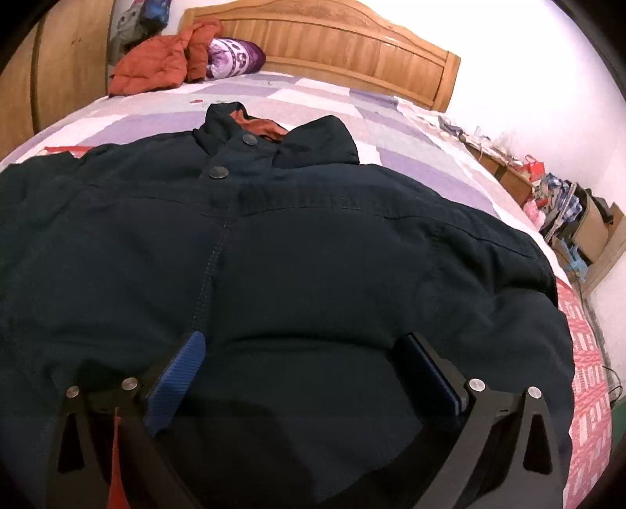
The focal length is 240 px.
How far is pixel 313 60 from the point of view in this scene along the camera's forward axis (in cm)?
116.5

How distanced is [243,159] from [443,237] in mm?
191

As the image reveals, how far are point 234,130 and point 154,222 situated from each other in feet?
0.56

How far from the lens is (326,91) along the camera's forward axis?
3.386 feet

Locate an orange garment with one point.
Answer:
(157, 67)

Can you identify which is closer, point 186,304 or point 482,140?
point 186,304

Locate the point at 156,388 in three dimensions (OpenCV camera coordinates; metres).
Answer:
(-0.050, 0.041, 0.061)

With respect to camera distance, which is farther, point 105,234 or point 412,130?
point 412,130

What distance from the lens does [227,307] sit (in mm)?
114

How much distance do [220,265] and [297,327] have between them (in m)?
0.06

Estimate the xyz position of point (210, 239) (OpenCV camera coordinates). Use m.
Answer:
(-0.058, -0.016, 0.137)

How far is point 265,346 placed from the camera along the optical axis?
10.5 centimetres

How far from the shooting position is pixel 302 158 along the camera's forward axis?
22.9 centimetres

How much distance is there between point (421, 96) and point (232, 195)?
1.76 metres

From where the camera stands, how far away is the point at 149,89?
652 mm

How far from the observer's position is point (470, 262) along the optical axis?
0.13 metres

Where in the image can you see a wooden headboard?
(352, 51)

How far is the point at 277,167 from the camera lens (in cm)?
21.8

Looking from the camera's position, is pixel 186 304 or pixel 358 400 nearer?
pixel 358 400

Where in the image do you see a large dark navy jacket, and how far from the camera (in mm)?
(313, 251), 129 mm

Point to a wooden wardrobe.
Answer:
[24,86]

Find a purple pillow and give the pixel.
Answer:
[235, 57]
